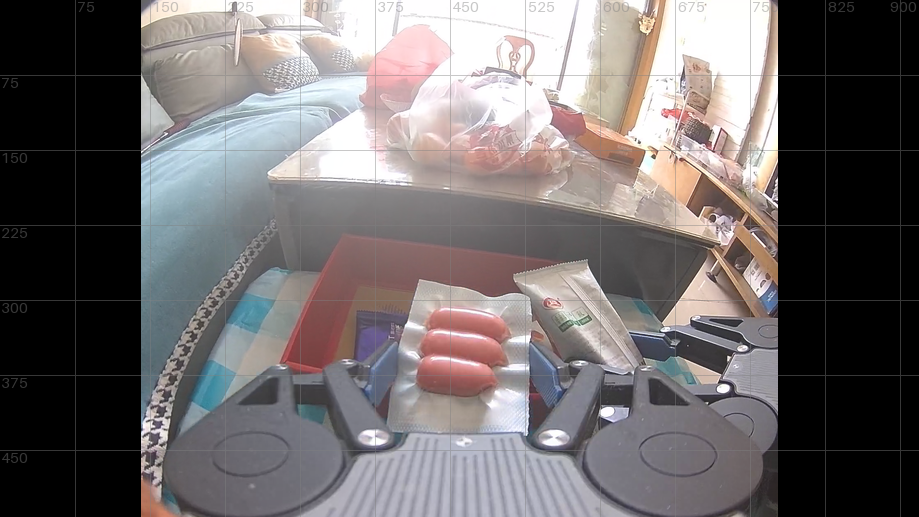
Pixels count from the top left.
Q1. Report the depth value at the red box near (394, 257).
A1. 35.7 cm

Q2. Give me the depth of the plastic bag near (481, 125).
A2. 31.9 cm

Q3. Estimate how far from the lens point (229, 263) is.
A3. 28.1 cm

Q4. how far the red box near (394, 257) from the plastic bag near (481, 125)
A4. 18.2 cm

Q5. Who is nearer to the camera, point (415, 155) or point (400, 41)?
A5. point (415, 155)

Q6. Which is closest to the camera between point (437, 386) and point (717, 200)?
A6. point (437, 386)

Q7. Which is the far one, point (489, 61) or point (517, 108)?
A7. point (489, 61)

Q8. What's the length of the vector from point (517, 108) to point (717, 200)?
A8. 154.2 cm

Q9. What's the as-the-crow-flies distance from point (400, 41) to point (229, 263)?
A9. 61.5 cm

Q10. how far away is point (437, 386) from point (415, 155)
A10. 27.2 cm

